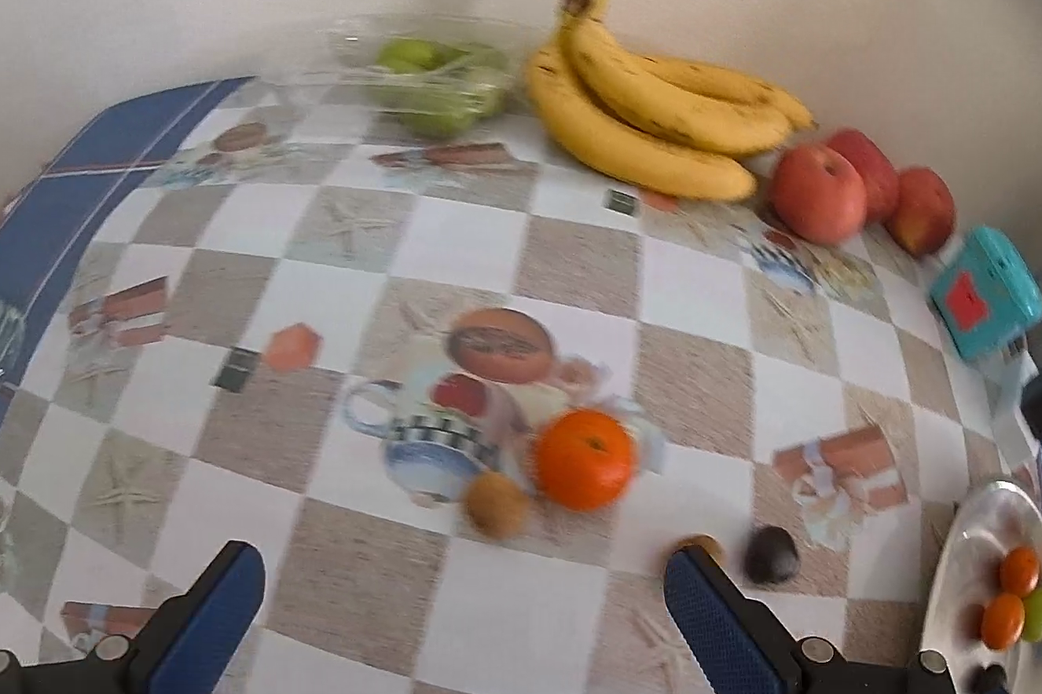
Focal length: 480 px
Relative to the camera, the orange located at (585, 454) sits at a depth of 172 mm.
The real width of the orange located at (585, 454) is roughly 38 mm.
